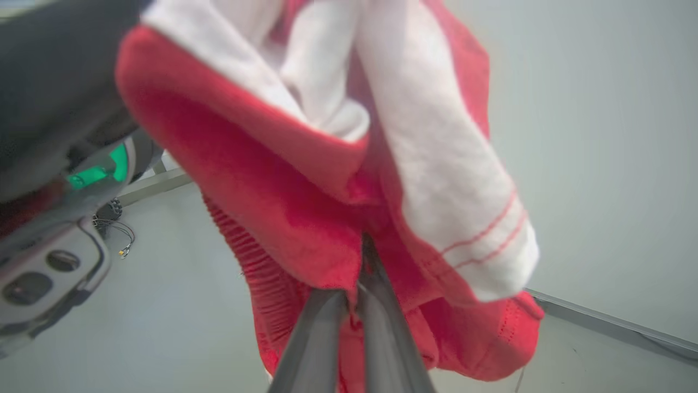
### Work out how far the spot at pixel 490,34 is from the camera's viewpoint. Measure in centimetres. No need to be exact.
51 cm

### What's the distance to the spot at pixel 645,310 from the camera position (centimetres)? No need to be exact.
51 cm

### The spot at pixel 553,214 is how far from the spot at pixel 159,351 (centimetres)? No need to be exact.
87 cm

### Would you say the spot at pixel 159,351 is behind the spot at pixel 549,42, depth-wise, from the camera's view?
yes

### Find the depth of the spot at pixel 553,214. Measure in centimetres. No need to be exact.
56 cm

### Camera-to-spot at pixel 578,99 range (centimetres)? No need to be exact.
46 cm

